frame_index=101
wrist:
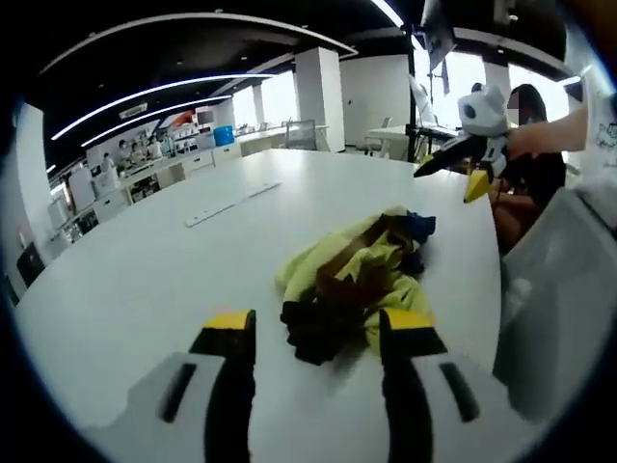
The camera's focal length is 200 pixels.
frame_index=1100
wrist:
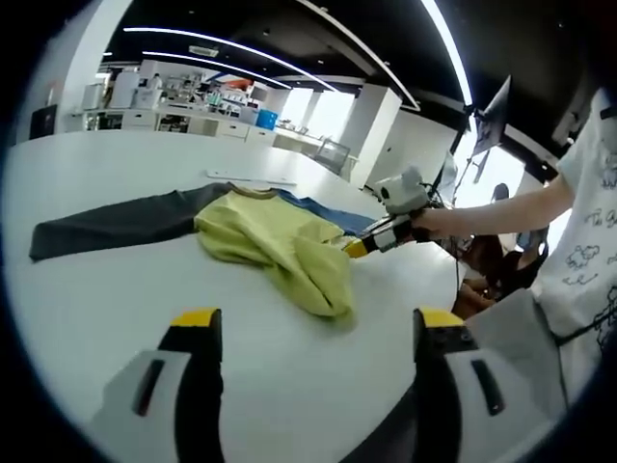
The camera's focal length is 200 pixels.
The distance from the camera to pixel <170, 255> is 0.214 metres.
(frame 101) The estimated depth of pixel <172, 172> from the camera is 2.110 metres.
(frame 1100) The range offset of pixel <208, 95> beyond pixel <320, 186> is 3.423 metres.
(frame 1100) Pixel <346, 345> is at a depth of 0.205 metres.
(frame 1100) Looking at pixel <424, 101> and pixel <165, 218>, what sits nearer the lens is pixel <165, 218>.
